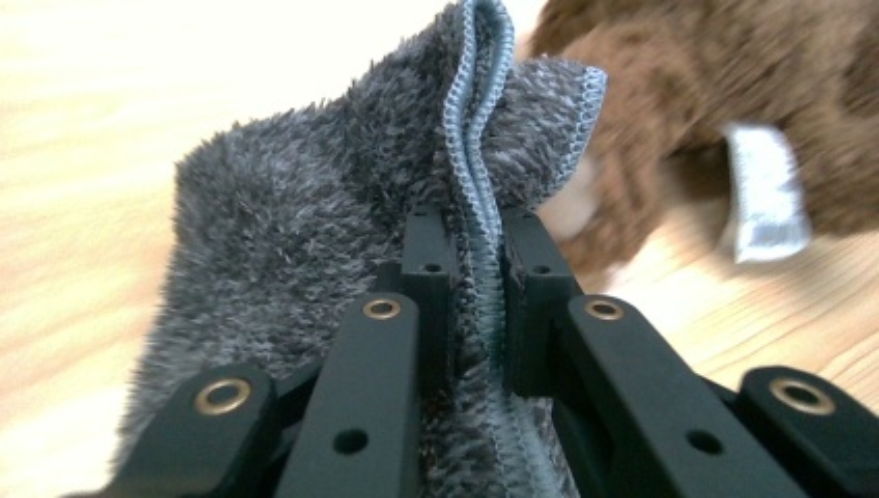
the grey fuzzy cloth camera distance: 10 centimetres
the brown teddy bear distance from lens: 19 centimetres
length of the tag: 6 centimetres
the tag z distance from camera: 21 centimetres
